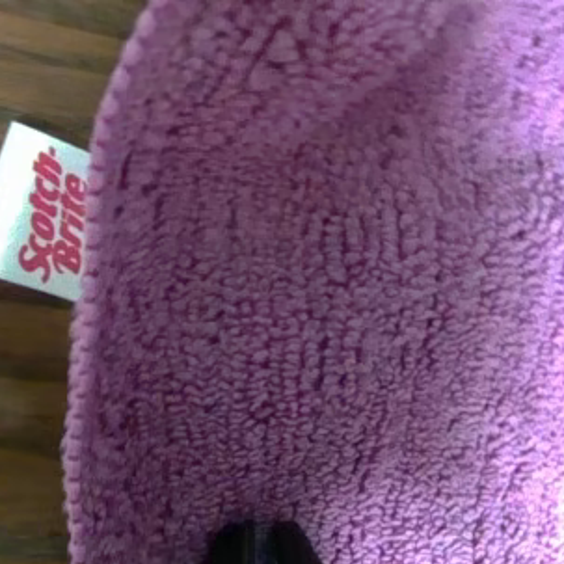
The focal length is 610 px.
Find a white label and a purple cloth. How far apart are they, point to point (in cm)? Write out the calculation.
White label: at (25, 250), depth ≈ 8.2 cm
Purple cloth: at (455, 328), depth ≈ 9.8 cm
Offset across the image ≈ 6.5 cm
Depth offset = 9.8 − 8.2 = 1.6 cm
Total distance = √(offset across the image² + depth offset²) = √(6.5² + 1.6²) = 6.7 cm
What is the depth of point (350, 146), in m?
0.092
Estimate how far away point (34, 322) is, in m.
0.083
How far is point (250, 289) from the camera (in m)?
0.090
